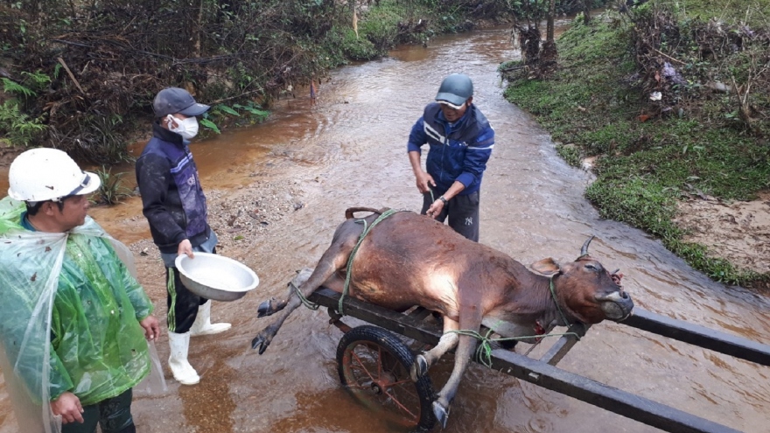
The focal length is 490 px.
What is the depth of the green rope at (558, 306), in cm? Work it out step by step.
Endpoints: (551, 276), (569, 327)
Actual size ≈ 35.6 cm
Size in pixels = sqrt((569 - 551)^2 + (327 - 276)^2) = 54 px
Distance = focal length * actual size / size in pixels = 490 * 35.6 / 54 = 323.0 cm
